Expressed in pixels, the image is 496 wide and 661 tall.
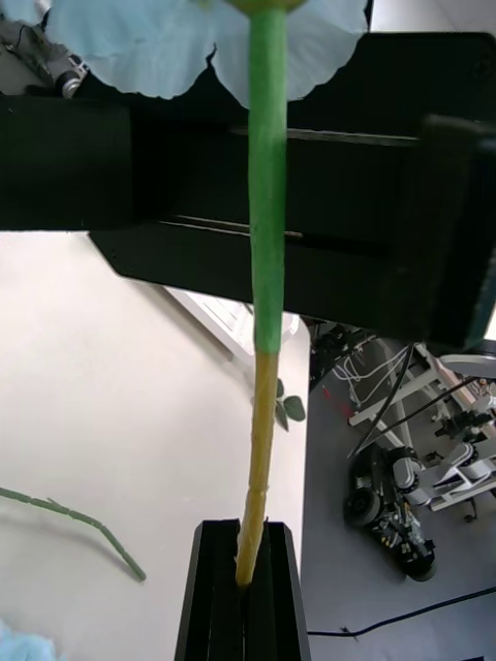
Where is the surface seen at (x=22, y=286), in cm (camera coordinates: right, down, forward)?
(-25.3, -5.0, 45.6)

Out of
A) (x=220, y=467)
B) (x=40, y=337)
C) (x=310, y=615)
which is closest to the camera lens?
(x=40, y=337)

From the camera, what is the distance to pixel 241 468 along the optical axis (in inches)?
21.86

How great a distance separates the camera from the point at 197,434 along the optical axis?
1.746ft

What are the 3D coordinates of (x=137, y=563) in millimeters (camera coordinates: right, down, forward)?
(-99, 214, 369)

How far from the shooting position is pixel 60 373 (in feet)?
1.405

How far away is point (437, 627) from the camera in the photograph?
2083 millimetres

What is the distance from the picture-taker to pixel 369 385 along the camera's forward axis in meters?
3.316

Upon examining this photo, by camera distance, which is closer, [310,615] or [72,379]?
[72,379]

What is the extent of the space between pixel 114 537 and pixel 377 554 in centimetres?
218.8

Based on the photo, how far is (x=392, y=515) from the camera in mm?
2130

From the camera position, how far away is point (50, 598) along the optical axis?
30.3 centimetres

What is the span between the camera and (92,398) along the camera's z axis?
44.0 centimetres

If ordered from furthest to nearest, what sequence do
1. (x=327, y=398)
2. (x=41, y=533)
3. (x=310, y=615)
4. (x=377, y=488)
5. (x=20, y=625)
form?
(x=327, y=398)
(x=377, y=488)
(x=310, y=615)
(x=41, y=533)
(x=20, y=625)

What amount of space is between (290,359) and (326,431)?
5.874 ft

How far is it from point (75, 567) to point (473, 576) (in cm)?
338.7

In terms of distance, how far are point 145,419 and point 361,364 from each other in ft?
10.675

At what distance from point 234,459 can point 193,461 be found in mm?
78

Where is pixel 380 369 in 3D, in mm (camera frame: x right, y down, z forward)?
(1167, 333, 3501)

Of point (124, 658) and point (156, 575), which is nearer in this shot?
point (124, 658)

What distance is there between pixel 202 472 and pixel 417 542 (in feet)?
7.224

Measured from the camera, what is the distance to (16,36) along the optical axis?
1.904m

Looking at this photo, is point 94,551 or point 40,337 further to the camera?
point 40,337
